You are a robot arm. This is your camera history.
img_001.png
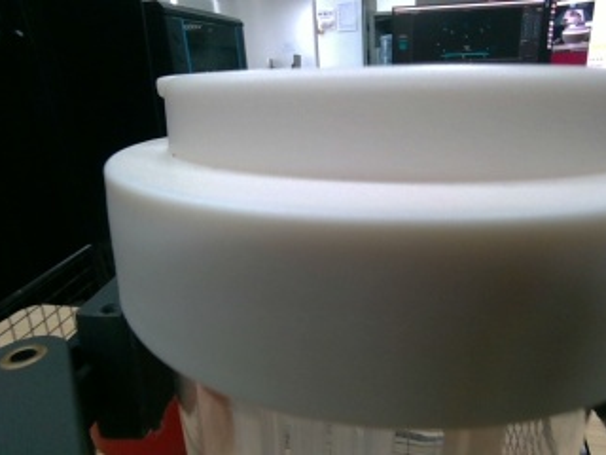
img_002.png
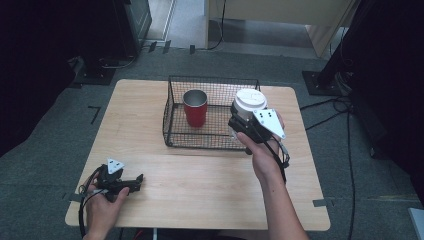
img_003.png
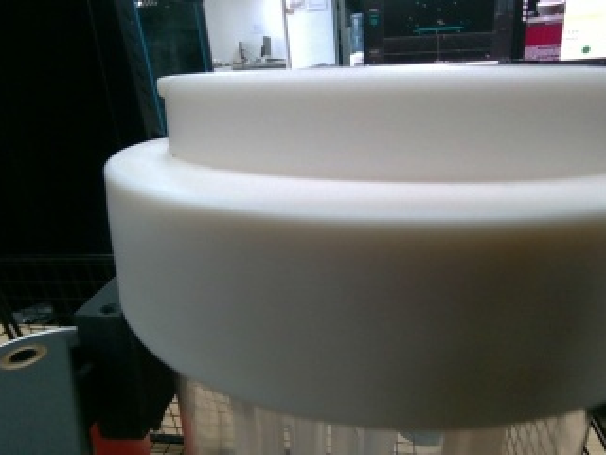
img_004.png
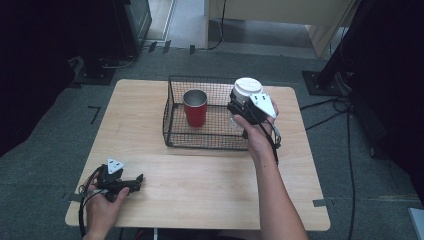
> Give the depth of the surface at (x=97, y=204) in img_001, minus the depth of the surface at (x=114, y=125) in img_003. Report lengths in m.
0.2
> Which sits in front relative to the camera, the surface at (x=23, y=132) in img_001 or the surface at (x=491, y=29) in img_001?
surface at (x=23, y=132) in img_001
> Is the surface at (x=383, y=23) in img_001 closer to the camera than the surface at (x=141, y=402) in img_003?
No
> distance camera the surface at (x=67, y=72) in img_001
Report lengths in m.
1.3
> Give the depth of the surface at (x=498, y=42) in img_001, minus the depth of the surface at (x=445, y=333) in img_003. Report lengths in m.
1.6
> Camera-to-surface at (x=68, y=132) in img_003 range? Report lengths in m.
1.2
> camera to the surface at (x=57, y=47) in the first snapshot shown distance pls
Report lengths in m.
1.2
